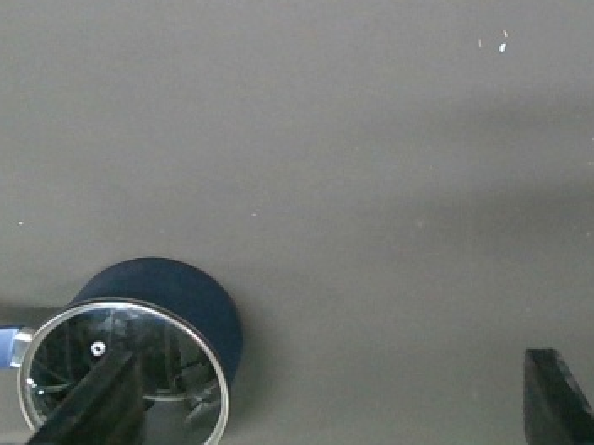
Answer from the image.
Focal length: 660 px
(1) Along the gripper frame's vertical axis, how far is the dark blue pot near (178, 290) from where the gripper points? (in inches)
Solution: Down: 3.7 inches
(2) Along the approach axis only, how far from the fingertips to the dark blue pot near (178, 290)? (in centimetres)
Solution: 38.2 centimetres
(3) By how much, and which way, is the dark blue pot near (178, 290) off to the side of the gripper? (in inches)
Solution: Left: 6.2 inches
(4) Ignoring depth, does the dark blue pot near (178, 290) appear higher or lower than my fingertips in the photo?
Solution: Higher
